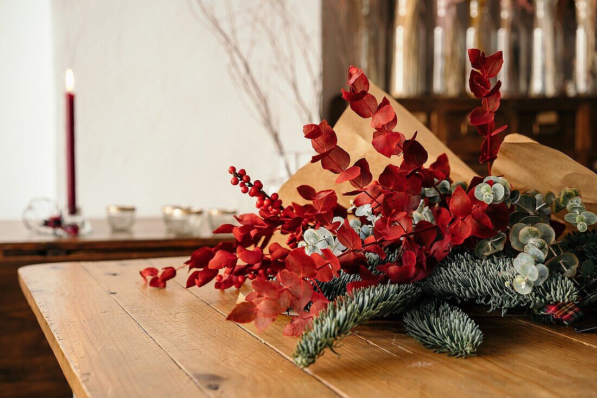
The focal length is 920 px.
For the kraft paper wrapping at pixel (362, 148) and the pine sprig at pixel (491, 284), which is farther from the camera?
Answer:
the kraft paper wrapping
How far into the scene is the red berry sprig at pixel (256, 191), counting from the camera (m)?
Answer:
approx. 1.2 metres
